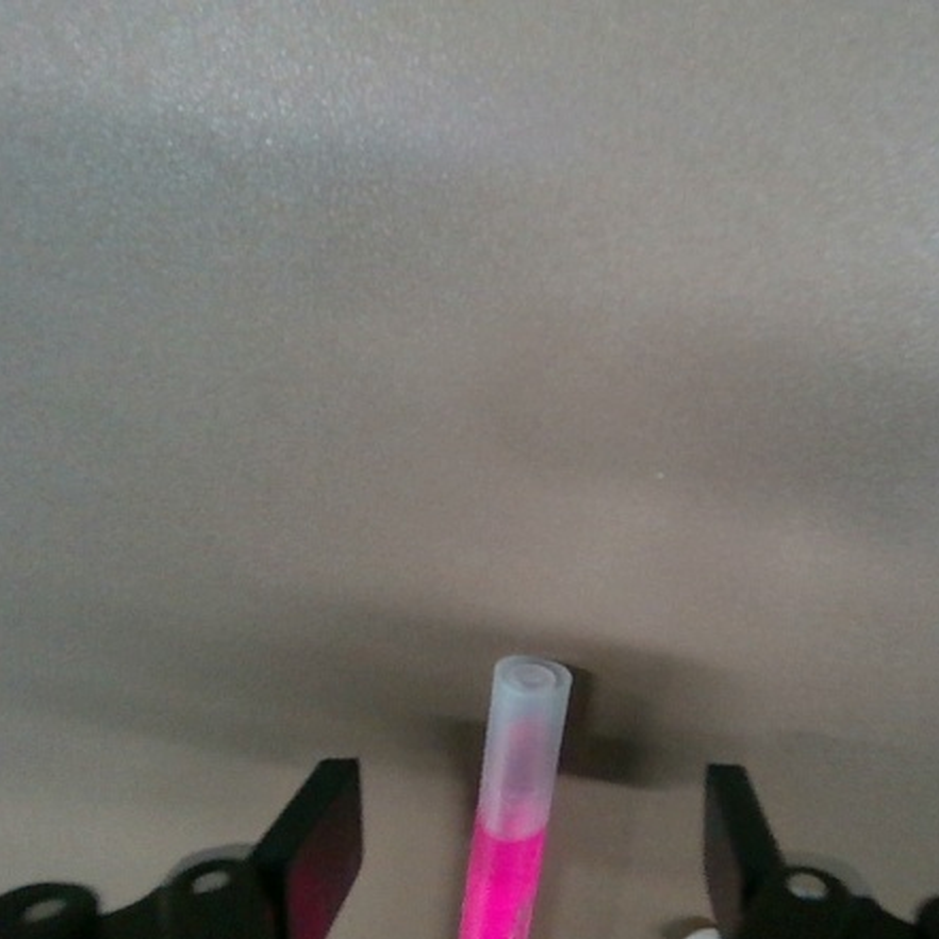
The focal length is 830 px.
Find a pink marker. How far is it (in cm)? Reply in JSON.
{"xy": [531, 686], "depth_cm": 16.3}
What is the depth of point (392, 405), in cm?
15.2
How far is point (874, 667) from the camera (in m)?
0.161
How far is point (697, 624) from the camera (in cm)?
16.2
